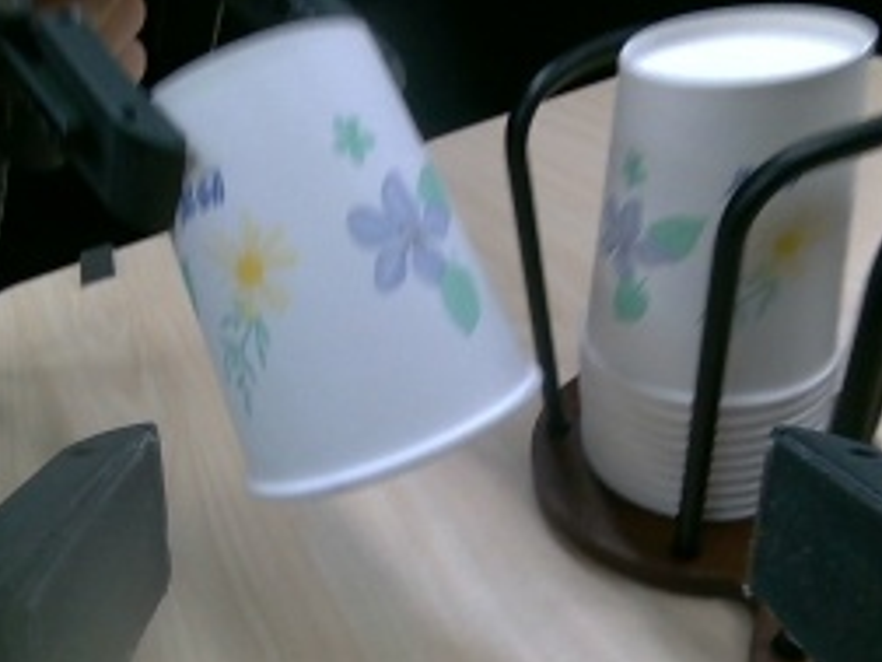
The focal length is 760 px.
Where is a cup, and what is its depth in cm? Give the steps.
Position in the image: (369, 355)
Opposite edges: (211, 58), (409, 463)
Size in the image = √((409 - 211)² + (463 - 58)²) = 451 px
True size ≈ 8.3 cm
Distance from the camera = focal length × true size / size in the image = 760 × 8.3 / 451 = 14.0 cm
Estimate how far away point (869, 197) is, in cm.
37.1
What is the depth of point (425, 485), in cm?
27.1
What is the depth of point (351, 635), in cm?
22.8
